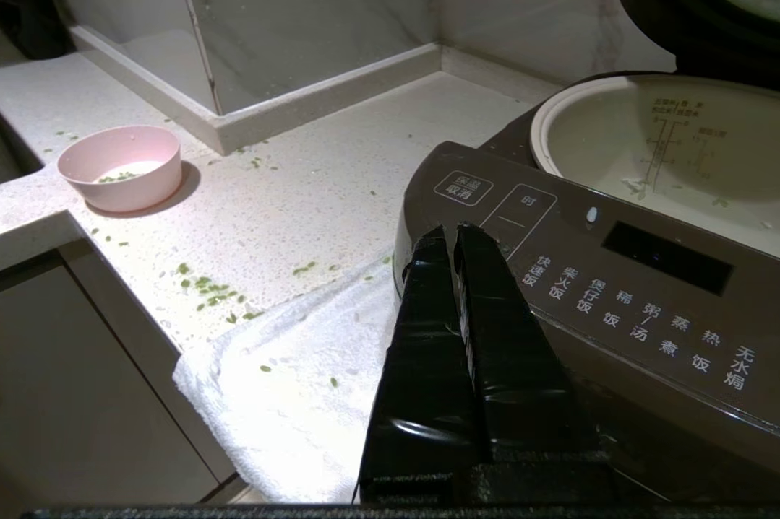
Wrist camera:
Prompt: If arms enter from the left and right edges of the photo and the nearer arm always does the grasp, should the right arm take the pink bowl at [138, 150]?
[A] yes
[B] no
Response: B

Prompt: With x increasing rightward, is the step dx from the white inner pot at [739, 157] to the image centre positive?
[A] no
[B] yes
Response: A

